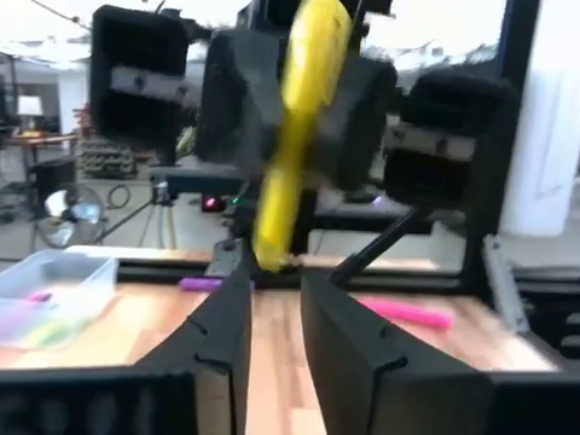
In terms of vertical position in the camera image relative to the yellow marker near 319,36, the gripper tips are further down.
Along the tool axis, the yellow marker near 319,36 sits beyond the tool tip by 2.9 cm.
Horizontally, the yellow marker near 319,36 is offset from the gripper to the right.
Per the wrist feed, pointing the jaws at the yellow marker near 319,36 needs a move up.
